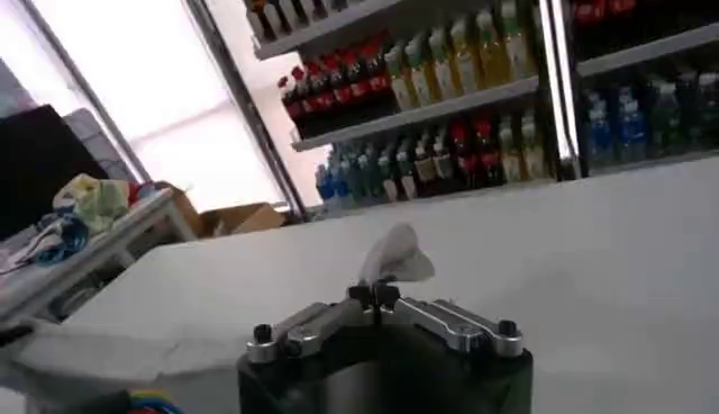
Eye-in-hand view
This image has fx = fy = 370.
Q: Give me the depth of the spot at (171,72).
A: 227.2 centimeters
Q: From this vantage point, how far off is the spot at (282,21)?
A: 128.0 centimeters
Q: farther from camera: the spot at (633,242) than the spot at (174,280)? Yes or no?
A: no
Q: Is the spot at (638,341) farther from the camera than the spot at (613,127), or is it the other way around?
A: the spot at (613,127)
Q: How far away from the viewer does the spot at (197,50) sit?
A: 211.9 centimeters
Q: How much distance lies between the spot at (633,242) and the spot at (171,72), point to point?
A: 256.6 centimeters
